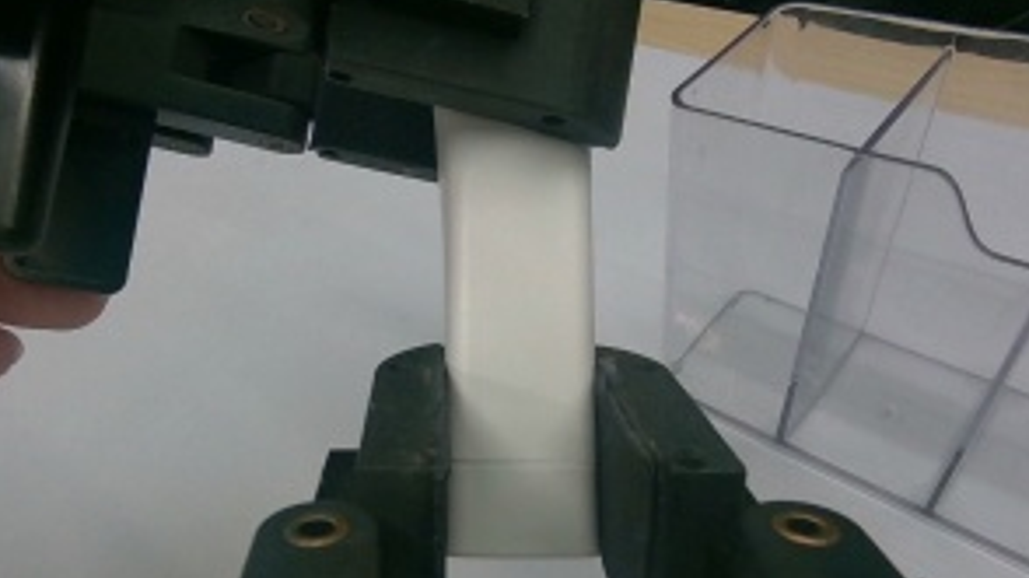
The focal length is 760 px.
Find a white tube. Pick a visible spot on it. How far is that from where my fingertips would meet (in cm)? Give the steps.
Where the fingertips would meet: pixel (507, 411), depth ≈ 11.2 cm
White tube: pixel (512, 173), depth ≈ 8.8 cm
Ahead = object depth - fingertip depth = 8.8 - 11.2 = -2.4 cm
Right of the fingertips ≈ -0.1 cm
Down from the fingertips ≈ -2.9 cm
Total distance = √(ahead² + right² + down²) = √((-2.4)² + (-0.1)² + (-2.9)²) = 3.8 cm
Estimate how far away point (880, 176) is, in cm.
14.9
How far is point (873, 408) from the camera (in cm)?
18.9
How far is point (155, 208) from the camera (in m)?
0.367
